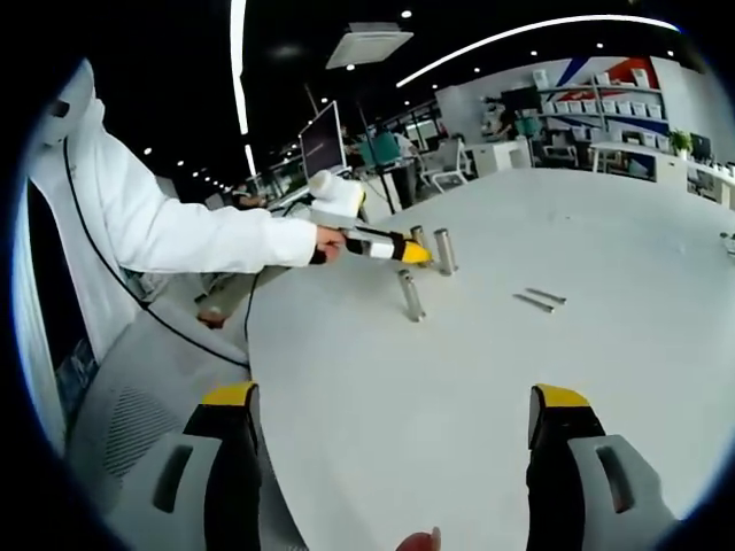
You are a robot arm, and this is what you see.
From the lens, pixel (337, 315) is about 34.1 centimeters away.
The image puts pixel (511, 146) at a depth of 308.3 centimeters.
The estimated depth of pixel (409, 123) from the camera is 441.4 centimeters.
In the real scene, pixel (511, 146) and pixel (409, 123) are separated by 234.4 centimeters, point to point.
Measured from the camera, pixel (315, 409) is 20.6 centimeters away.
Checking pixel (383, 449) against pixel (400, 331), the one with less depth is pixel (383, 449).
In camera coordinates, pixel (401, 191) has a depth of 247.7 centimeters.
